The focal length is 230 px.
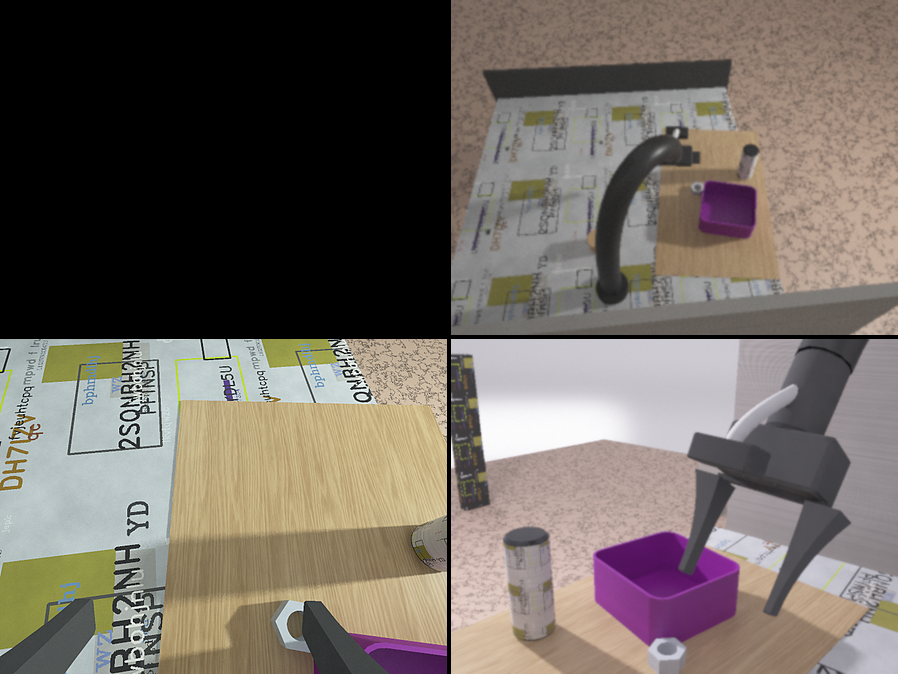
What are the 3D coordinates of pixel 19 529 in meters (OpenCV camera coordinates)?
(-0.218, 0.024, 0.252)

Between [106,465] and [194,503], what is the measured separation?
12.0cm

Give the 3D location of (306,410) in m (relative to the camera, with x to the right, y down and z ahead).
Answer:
(0.116, -0.134, 0.327)

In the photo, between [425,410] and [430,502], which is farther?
[425,410]

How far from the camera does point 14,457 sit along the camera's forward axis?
28.5 centimetres

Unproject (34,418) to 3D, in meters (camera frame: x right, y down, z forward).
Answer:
(-0.248, -0.116, 0.309)

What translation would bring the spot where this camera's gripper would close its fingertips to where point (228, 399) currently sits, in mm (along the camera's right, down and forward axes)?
(18, -199, 230)

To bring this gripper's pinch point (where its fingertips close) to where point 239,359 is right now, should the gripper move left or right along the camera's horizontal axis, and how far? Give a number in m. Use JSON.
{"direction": "right", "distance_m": 0.035}

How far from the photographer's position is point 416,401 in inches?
64.45

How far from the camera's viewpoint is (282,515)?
265 mm

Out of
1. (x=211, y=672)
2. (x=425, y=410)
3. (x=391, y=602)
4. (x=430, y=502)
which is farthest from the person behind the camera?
(x=425, y=410)

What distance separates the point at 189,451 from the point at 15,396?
10.12 inches

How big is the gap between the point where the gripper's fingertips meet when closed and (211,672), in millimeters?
144

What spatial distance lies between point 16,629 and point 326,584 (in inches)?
11.75

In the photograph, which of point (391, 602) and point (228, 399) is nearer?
point (391, 602)

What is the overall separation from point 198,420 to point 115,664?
28.3 centimetres

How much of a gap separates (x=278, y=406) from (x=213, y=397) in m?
0.092

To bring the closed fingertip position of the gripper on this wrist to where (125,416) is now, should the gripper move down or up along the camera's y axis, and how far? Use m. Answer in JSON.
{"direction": "up", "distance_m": 0.169}

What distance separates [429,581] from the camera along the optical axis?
0.243 metres

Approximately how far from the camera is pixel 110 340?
37.2cm

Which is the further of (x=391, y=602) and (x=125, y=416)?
(x=125, y=416)

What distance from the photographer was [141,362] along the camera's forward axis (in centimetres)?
35.5

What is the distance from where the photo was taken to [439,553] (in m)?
0.224

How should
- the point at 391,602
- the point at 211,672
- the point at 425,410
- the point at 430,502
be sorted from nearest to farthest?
the point at 211,672 < the point at 391,602 < the point at 430,502 < the point at 425,410

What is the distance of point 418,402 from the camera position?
5.365ft

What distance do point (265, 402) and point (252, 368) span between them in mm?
70

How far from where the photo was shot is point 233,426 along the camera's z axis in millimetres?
312
